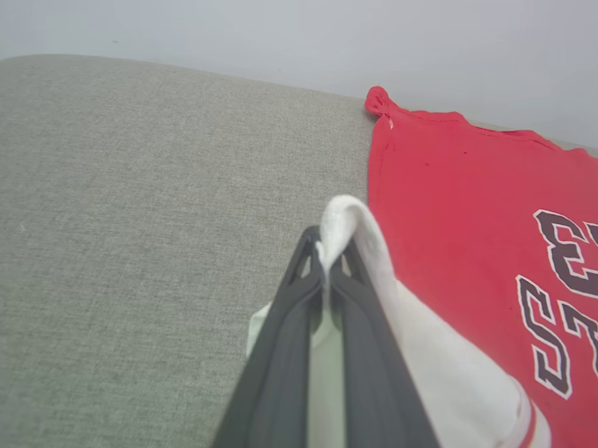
Distance of the spot at pixel column 261, row 255 relative to the spot at pixel column 24, row 154?
(A) 74 cm
(B) 19 cm
(C) 37 cm
Answer:
B
the spot at pixel column 376, row 71 further from lens than the spot at pixel column 173, row 263
(A) No
(B) Yes
Answer:
B
What is the direct line distance between the spot at pixel column 173, row 263 and the spot at pixel column 376, row 71?
(A) 216 cm
(B) 48 cm
(C) 461 cm
(D) 101 cm
Answer:
B
i need the depth for the spot at pixel column 259, row 298
(A) 10 cm
(B) 18 cm
Answer:
B
Can you measure the spot at pixel column 427, row 264 to the spot at pixel column 227, row 247?
(A) 25 cm
(B) 12 cm
Answer:
B
Give me the depth of the spot at pixel column 261, row 255.
(A) 19 cm
(B) 9 cm
(C) 2 cm
(D) 5 cm
Answer:
A
Does the camera see the spot at pixel column 24, row 154 from a shorter distance than the spot at pixel column 427, row 264?
(A) No
(B) Yes
Answer:
A
Along the viewing direction, how far away is the spot at pixel column 227, row 247?
(A) 40 cm
(B) 20 cm
(C) 28 cm
Answer:
B
